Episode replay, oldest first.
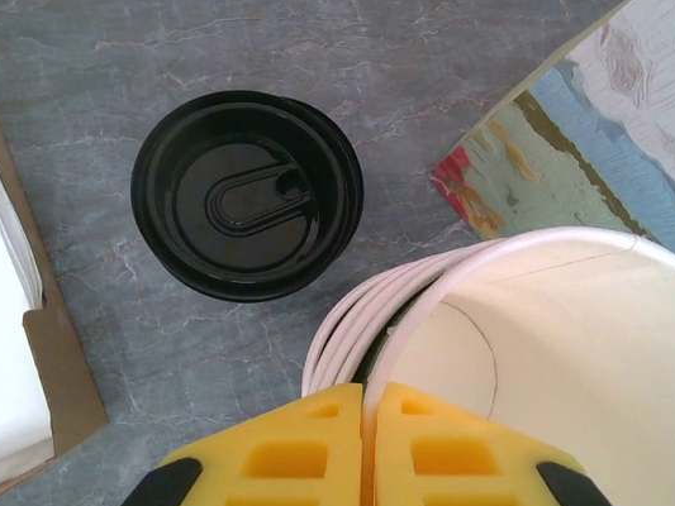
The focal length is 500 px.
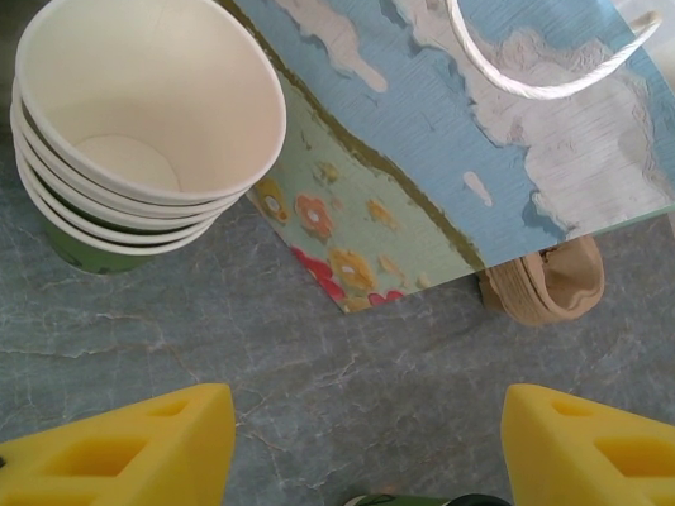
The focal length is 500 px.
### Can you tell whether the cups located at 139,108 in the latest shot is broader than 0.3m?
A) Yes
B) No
B

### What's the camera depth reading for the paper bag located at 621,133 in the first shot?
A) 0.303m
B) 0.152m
B

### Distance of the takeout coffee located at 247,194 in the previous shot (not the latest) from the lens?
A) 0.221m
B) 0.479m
A

